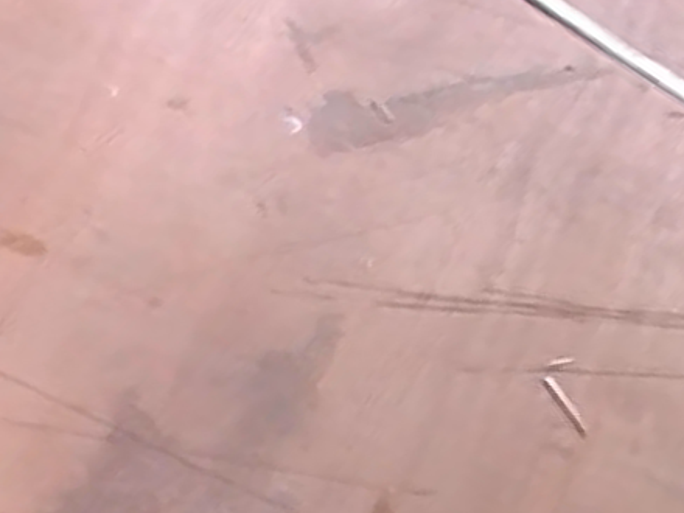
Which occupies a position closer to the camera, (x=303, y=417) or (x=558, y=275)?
(x=303, y=417)

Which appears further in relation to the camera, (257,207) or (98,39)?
(98,39)

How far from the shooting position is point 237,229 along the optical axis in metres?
0.503

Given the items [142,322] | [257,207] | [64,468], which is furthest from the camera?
[257,207]

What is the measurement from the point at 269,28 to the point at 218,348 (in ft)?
0.728

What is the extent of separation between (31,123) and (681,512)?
0.360 metres

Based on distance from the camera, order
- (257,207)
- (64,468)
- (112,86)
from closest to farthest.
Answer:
(64,468), (257,207), (112,86)

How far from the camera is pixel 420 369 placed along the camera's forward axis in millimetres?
453

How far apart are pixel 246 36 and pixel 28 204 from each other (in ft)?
0.522

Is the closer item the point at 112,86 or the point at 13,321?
the point at 13,321

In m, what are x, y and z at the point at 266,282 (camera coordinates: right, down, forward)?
(-0.033, 0.011, 0.483)

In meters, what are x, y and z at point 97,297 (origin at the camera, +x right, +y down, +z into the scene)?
(-0.105, 0.018, 0.474)

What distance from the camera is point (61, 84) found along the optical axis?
58.0cm

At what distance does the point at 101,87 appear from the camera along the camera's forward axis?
22.67 inches

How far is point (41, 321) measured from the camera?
0.470 metres

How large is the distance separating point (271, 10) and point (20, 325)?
0.801ft

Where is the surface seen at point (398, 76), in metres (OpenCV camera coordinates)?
(0.030, -0.094, 0.571)

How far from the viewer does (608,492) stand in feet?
1.352

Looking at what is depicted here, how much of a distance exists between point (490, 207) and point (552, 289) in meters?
0.055

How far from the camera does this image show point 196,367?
45.2cm

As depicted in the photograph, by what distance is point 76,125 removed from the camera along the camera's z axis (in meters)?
0.558

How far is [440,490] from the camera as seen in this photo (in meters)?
0.414

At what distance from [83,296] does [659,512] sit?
25.5 cm
